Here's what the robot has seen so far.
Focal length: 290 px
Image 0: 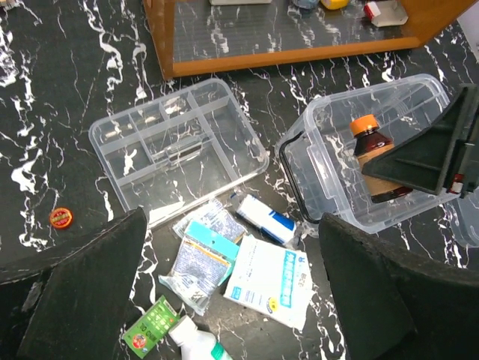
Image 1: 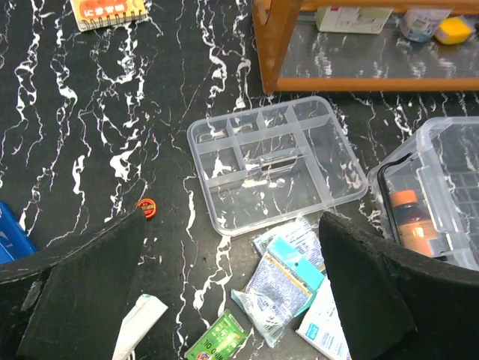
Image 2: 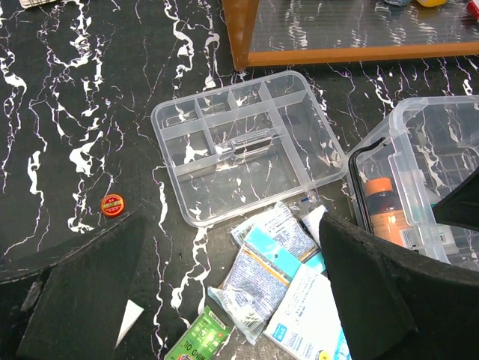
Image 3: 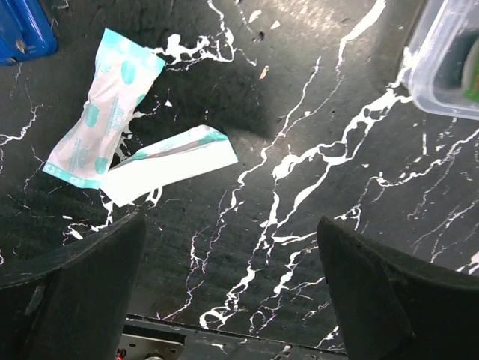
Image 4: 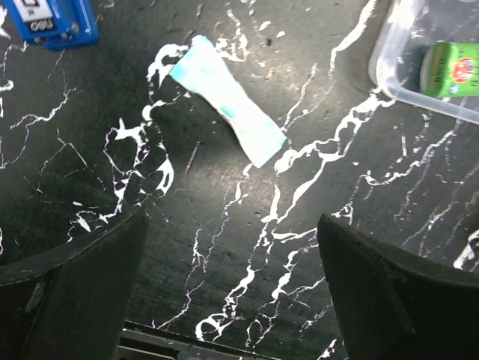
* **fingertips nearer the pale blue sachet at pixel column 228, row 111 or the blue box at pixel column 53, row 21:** The pale blue sachet
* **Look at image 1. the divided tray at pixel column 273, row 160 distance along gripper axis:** 7.7 inches
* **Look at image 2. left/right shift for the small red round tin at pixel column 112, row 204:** Left by 5.2 inches
